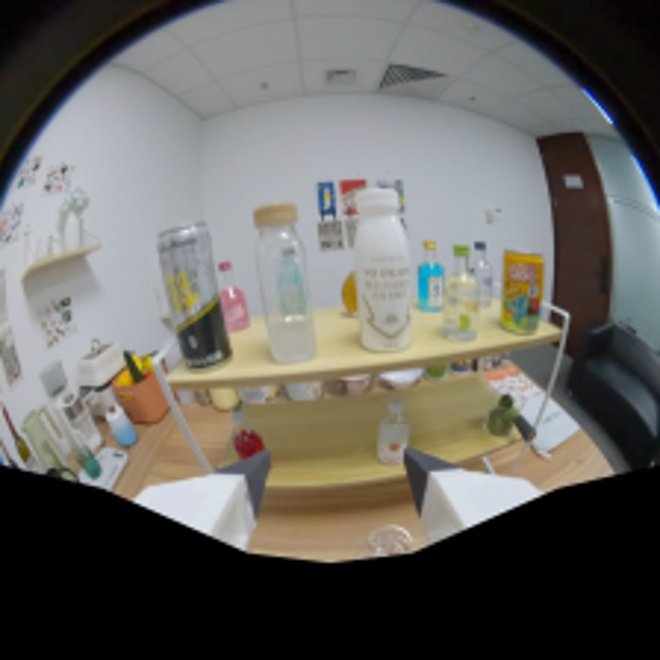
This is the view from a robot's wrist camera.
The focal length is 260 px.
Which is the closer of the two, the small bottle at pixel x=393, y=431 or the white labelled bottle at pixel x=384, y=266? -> white labelled bottle
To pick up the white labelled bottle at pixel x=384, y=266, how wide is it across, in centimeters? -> 4.7
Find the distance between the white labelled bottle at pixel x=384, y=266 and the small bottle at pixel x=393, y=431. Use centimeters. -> 18.9
